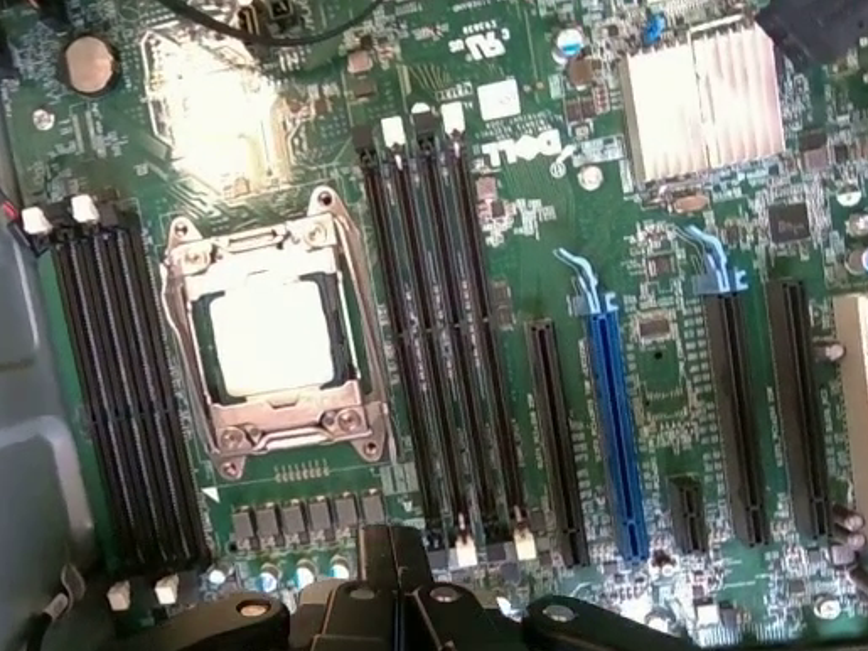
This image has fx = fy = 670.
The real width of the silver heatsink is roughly 5 centimeters.
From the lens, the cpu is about 25 centimeters away.
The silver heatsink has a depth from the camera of 21 centimeters.
